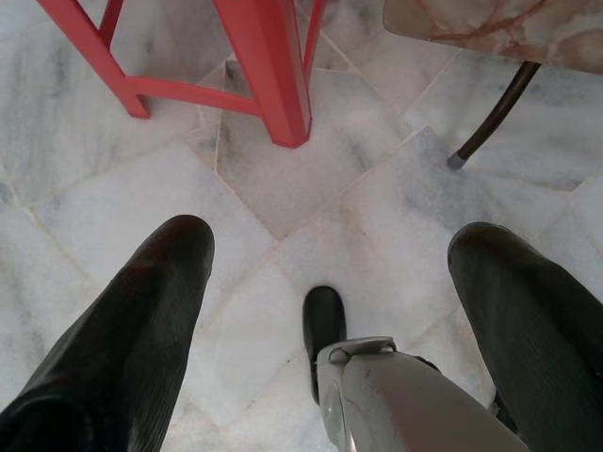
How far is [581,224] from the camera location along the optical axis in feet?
2.109

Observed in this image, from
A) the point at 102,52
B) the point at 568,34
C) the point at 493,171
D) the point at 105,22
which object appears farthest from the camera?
the point at 493,171

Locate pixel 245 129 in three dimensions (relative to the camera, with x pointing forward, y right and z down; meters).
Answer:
(0.678, -0.095, -0.173)

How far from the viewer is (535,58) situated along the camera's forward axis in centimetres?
40.6

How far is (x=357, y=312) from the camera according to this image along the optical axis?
64.1 cm

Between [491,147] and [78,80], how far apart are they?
29.89 inches

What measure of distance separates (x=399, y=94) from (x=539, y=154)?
0.266 metres

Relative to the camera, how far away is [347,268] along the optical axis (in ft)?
2.129

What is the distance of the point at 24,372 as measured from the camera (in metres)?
0.655

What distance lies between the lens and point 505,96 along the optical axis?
529 mm

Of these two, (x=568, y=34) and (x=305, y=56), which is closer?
(x=568, y=34)

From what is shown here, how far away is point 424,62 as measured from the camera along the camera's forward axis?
0.681 metres

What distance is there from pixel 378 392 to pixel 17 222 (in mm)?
727

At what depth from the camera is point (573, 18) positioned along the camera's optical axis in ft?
1.121

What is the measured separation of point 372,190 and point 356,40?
11.07 inches

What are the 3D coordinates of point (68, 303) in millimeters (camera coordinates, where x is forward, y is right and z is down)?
(662, -401, 135)

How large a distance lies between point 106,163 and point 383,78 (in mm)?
521

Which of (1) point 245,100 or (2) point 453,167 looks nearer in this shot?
(1) point 245,100

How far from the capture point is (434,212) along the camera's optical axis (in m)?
0.654

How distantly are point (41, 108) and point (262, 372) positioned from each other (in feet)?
2.046

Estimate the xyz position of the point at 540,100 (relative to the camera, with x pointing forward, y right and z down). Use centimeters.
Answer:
(66.6, 43.0, -22.4)

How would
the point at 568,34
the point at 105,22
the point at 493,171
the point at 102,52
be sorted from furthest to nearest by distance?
the point at 493,171 → the point at 105,22 → the point at 102,52 → the point at 568,34

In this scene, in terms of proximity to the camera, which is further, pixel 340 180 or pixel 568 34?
pixel 340 180
